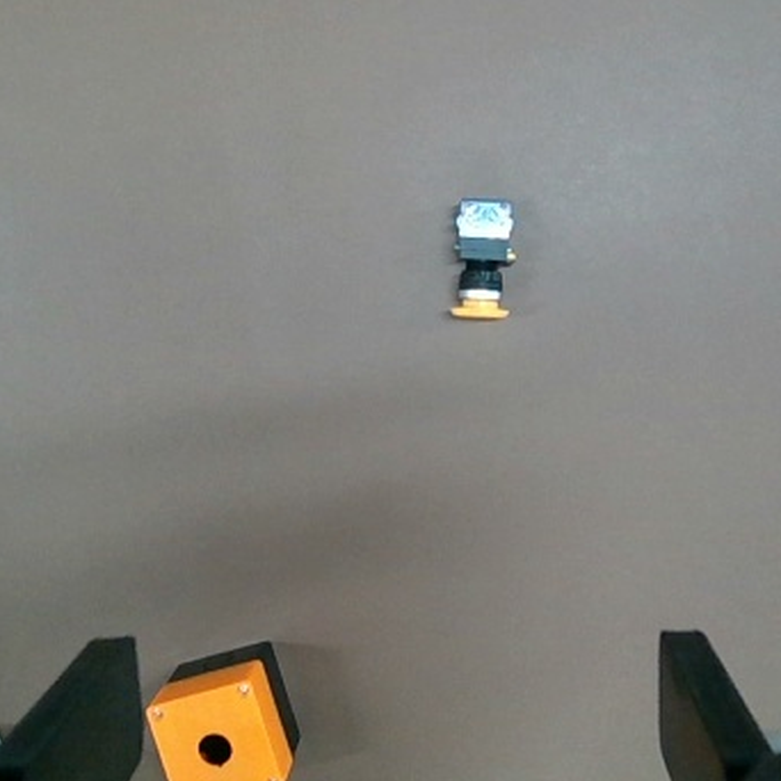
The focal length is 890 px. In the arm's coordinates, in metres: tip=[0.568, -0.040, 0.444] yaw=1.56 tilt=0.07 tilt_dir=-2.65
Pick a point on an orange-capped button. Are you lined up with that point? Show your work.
Orange-capped button: at (480, 261)
Going straight down, the gripper lands at: (459, 380)
Gap right in the image ≈ 0.016 m
Gap up in the image ≈ 0.081 m
Image right, in the arm's axes = (cos(yaw), sin(yaw)) = (cos(1.56), sin(1.56)) = (0.011, 1.000)
Image up, in the arm's axes = (-sin(yaw), cos(yaw)) = (-1.000, 0.011)
Move = gap right × image right + gap up × image up = 0.016 × (0.011, 1.000) + 0.081 × (-1.000, 0.011) = (-0.081, 0.017) m
Goal = tip + move = (0.568, -0.040) + (-0.081, 0.017) = (0.487, -0.023) m
Distance to move = √((-0.081)² + 0.017²) = 0.083 m
Lined up (within 0.02 m)? 0.083 ≥ 0.02, so no
